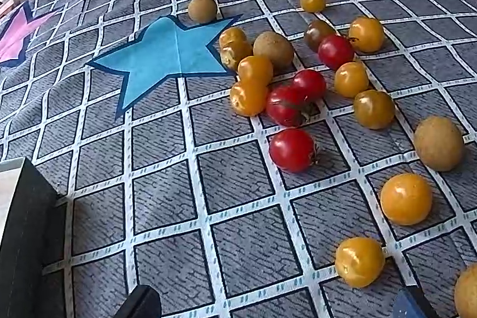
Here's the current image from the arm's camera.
Let's figure out how wide the yellow cherry tomato at 357,256 is. Answer in centimeters. Leave out the unit. 2.0
How far apart are the blue star at 165,50 and the red tomato at 293,148 in real space, point to point in centimeters? Leave out the unit. 16.1
How wide do my fingers need to spread to hold the red tomato at 293,148 in centimeters? Leave out the unit. 2.1
Please report the distance between the lens and the red tomato at 293,148. Answer in centimeters. Leave out the unit. 16.1
Tell me which of the yellow cherry tomato at 357,256 and the blue star at 165,50 is more distant from the lens. blue star
